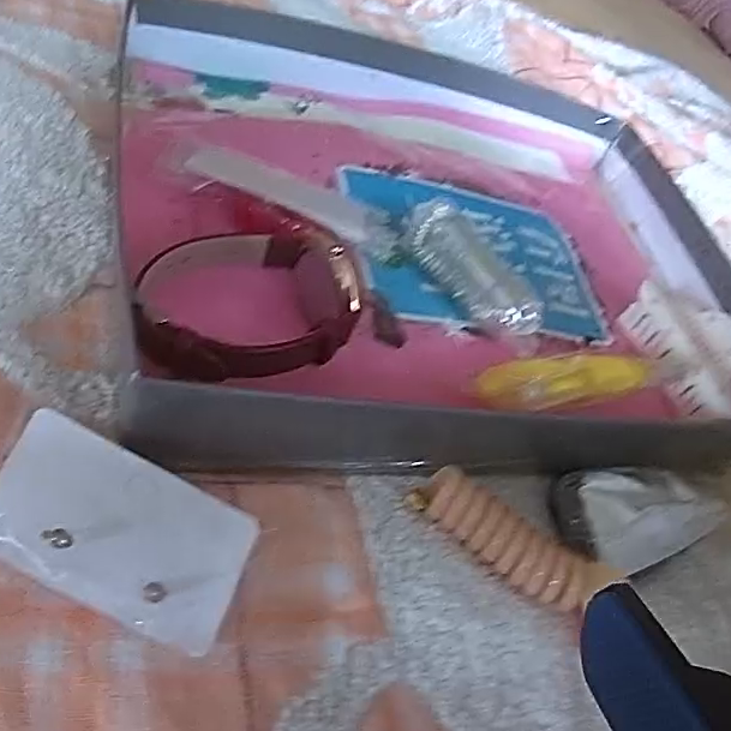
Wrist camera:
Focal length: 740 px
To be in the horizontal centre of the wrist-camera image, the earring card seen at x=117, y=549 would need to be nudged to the right.
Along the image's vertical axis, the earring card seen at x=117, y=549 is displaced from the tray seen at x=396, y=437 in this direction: down.
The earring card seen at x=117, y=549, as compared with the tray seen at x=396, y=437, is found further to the left in the image.
